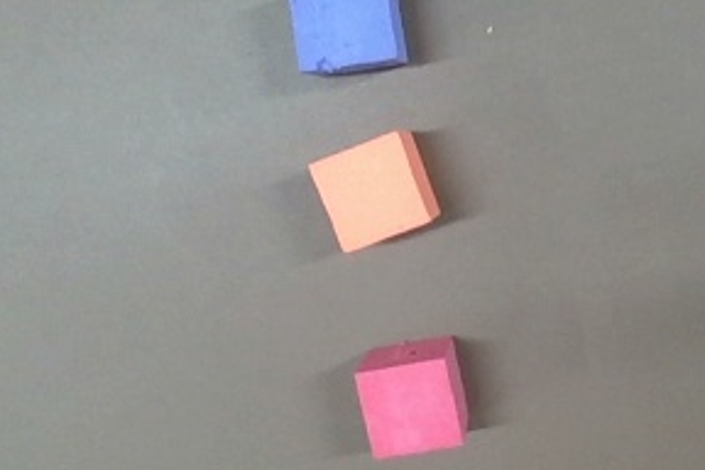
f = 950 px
teleop here, will the orange block fit between the pads at 1.5 inches open?
(A) Yes
(B) No
Answer:
(B) No
distance from the purple-blue cube seen at (348, 30) to the orange block seen at (375, 189)?
(A) 4 inches
(B) 2 inches
Answer:
(A) 4 inches
